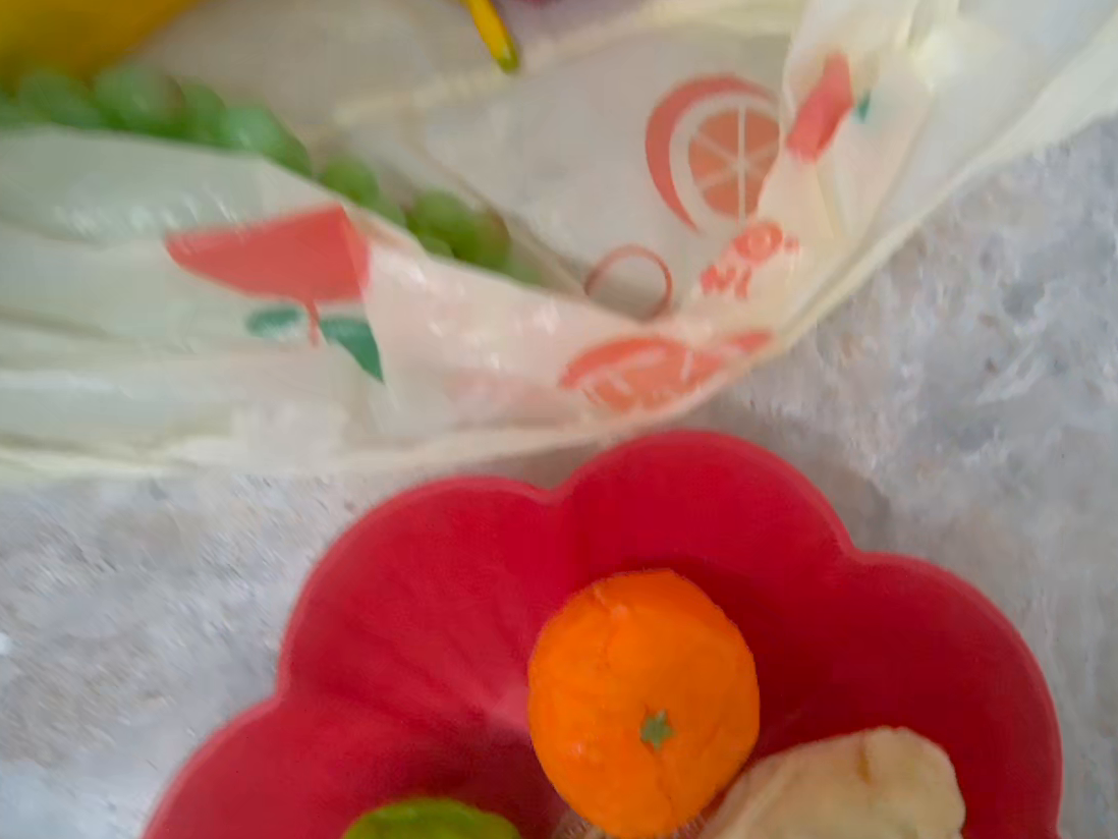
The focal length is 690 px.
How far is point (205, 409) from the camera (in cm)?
18.7
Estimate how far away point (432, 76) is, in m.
0.266
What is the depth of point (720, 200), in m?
0.265
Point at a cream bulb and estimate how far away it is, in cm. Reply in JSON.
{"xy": [860, 821], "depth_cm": 16.6}
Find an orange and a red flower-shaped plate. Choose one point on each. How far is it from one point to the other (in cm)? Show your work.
Orange: at (645, 704), depth ≈ 17.6 cm
Red flower-shaped plate: at (417, 589), depth ≈ 19.5 cm
Gap across the image ≈ 6.9 cm
Depth gap = 19.5 - 17.6 = 1.9 cm
Distance = sqrt(gap across the image^2 + depth gap^2) = sqrt(6.9^2 + 1.9^2) = 7.2 cm
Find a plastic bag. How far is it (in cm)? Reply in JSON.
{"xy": [46, 324], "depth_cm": 17.5}
